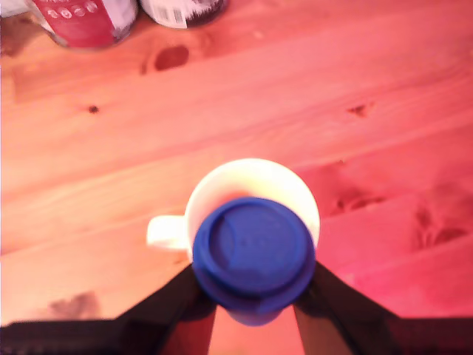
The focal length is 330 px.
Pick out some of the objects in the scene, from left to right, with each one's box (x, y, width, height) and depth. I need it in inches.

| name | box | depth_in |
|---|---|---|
| red and white can | [29, 0, 109, 49] | 11.6 |
| white mug | [147, 158, 173, 104] | 8.7 |

